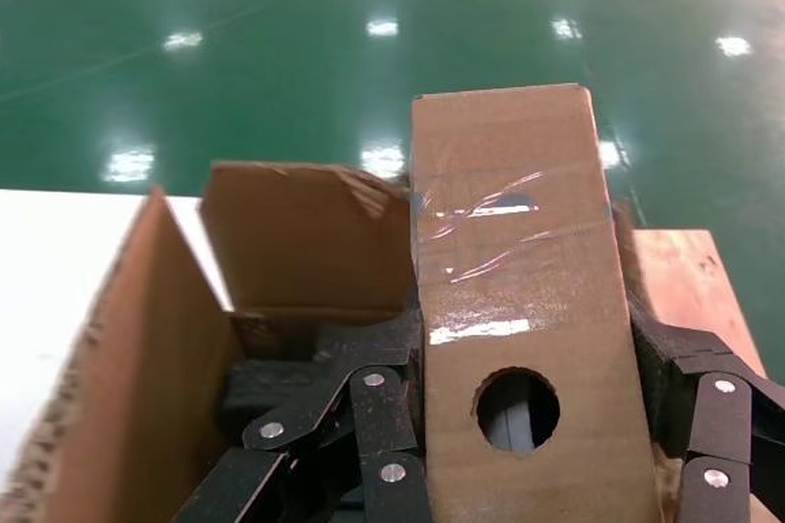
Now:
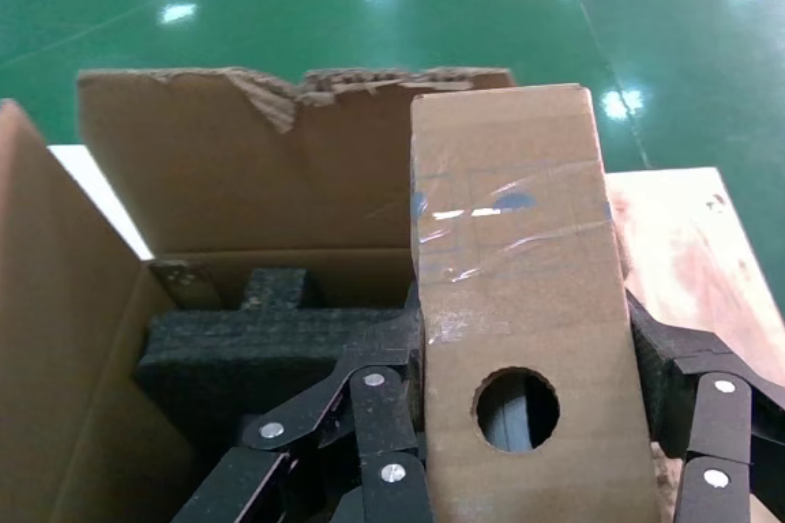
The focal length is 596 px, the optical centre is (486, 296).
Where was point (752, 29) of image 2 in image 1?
[743, 99]
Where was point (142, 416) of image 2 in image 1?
[218, 452]
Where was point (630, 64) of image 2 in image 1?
[628, 126]
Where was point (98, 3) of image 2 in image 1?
[126, 37]
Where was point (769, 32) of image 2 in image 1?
[758, 103]
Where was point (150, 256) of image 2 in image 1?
[232, 309]
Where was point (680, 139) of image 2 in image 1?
[674, 200]
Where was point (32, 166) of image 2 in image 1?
[167, 239]
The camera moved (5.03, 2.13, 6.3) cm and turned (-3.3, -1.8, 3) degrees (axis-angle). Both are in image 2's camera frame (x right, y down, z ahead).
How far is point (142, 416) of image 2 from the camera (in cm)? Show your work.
Match in image 1: (218, 452)
Lens distortion: small
With the camera's turn undone = (218, 452) rotated by (3.3, 1.8, -3) degrees = (251, 427)
Shift in x = 251 − 142 = 109 px
Pixels from centre = 251 − 486 = -235 px
Depth = (focal length × move right − pixels from centre × move ahead) ÷ shift = (596 × 5.03 − (-235) × 6.3) ÷ 109 = (2997.88 − (-1480.5)) ÷ 109 = 4478.38 ÷ 109 = 41.1 cm
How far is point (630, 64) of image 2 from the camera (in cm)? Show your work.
Match in image 1: (628, 126)
Lens distortion: small
With the camera's turn undone = (628, 126) rotated by (3.3, 1.8, -3) degrees = (641, 79)
Shift in y = 79 − 64 = 15 px
Pixels from centre = 79 − 296 = -217 px
Depth = (focal length × move down − pixels from centre × move ahead) ÷ shift = (596 × 2.13 − (-217) × 6.3) ÷ 15 = (1269.48 − (-1367.1)) ÷ 15 = 2636.58 ÷ 15 = 175.8 cm
